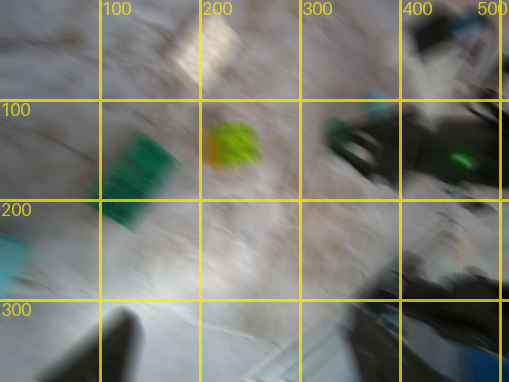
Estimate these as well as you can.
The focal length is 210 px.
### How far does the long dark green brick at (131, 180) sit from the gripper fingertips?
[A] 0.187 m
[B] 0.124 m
B

